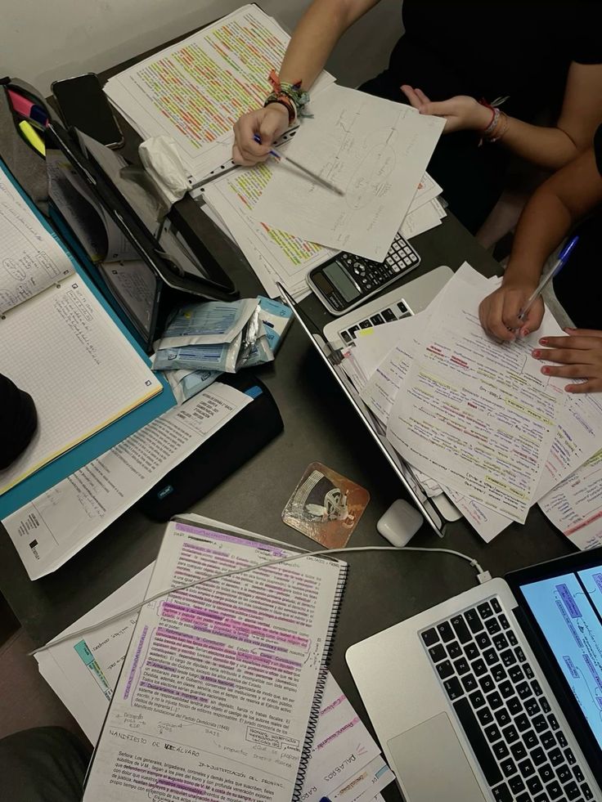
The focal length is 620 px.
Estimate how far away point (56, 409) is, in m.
0.59
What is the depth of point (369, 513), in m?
0.60
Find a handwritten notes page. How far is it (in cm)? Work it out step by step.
Location: (476, 405)
Edge pixels: (447, 285), (508, 516)
Size in the image = √((508 - 447)² + (516 - 285)²) = 239 px
Actual size ≈ 22.9 cm
Distance from the camera = focal length · actual size / size in the image = 620 · 22.9 / 239 = 59.4 cm
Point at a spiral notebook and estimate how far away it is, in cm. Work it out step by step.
Location: (221, 675)
Edge pixels: (162, 800), (277, 543)
Size in the image = √((277 - 162)² + (800 - 543)²) = 282 px
Actual size ≈ 24.5 cm
Distance from the camera = focal length · actual size / size in the image = 620 · 24.5 / 282 = 53.9 cm
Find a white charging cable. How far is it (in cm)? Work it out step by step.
Location: (271, 562)
Edge pixels: (29, 654), (474, 559)
Size in the image = √((474 - 29)² + (654 - 559)²) = 455 px
Actual size ≈ 41.8 cm
Distance from the camera = focal length · actual size / size in the image = 620 · 41.8 / 455 = 57.0 cm
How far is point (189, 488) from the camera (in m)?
0.58
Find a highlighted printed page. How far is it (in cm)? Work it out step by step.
Location: (205, 85)
Edge pixels: (138, 131), (284, 33)
Size in the image = √((284 - 138)² + (131 - 33)²) = 176 px
Actual size ≈ 20.5 cm
Distance from the camera = focal length · actual size / size in the image = 620 · 20.5 / 176 = 72.2 cm
